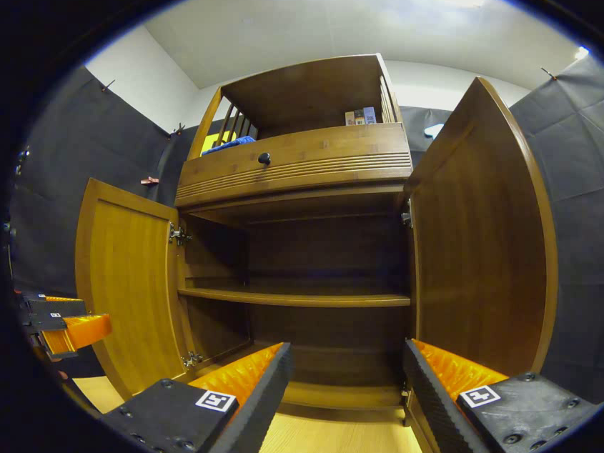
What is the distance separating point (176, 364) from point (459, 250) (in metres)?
0.674

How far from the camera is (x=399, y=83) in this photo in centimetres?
120.0

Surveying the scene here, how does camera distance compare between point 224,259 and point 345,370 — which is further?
point 224,259

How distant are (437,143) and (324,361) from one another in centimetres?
75.8

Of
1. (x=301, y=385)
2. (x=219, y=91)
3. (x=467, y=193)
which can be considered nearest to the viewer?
(x=467, y=193)

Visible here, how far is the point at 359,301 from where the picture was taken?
367 millimetres

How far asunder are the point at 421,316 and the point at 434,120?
120.0 cm

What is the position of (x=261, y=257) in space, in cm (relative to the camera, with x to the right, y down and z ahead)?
(-15.1, 12.8, 83.5)

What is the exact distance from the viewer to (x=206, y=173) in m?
0.537

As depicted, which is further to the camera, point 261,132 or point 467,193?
point 261,132

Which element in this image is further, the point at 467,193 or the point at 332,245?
the point at 332,245

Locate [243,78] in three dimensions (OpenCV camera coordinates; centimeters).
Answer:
(-24.4, -60.6, 65.6)

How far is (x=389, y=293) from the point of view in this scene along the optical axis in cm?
43.2

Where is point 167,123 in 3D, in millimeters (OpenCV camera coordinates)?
(-1199, -1002, 1538)

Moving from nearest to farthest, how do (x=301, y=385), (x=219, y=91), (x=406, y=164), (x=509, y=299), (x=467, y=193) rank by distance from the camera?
1. (x=509, y=299)
2. (x=467, y=193)
3. (x=406, y=164)
4. (x=301, y=385)
5. (x=219, y=91)

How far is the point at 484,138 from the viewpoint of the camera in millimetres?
120

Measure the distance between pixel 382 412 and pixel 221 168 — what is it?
2.669 feet

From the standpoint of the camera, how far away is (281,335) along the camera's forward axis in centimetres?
77.8

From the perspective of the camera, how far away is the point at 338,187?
42.9 cm

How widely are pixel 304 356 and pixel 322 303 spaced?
1.587 ft

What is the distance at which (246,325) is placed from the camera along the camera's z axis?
797 millimetres

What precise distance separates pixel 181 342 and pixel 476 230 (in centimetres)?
67.0

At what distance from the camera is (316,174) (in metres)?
0.436
